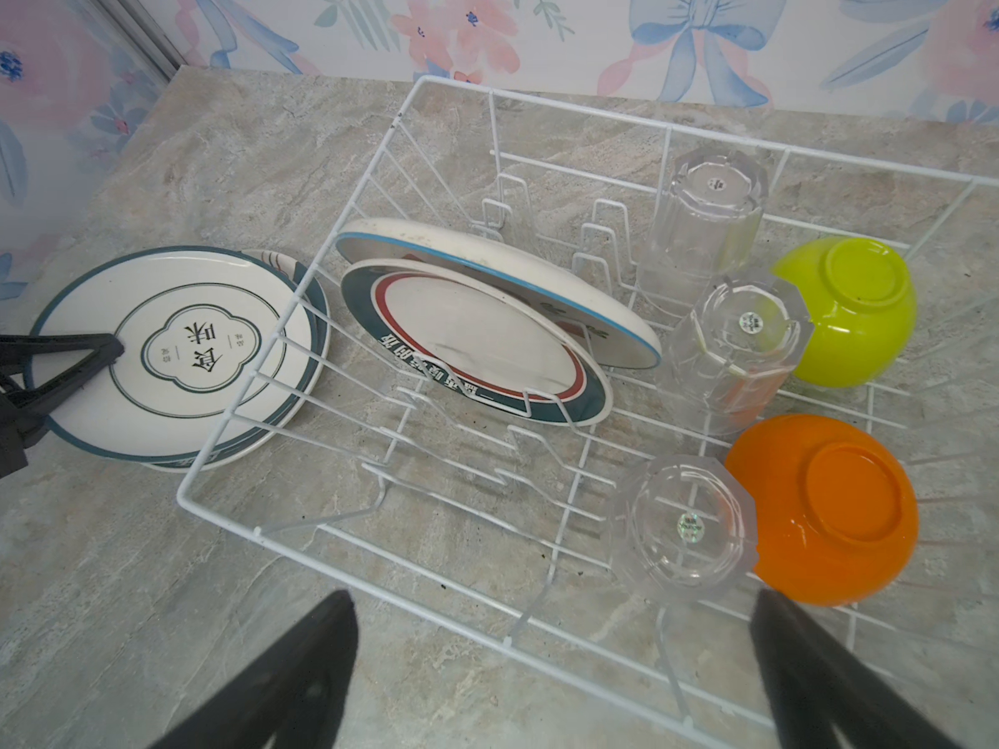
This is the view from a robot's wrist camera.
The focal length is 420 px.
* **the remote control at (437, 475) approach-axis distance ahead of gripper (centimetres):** remote control not found
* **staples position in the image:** no staples visible
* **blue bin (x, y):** not found
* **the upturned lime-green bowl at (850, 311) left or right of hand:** right
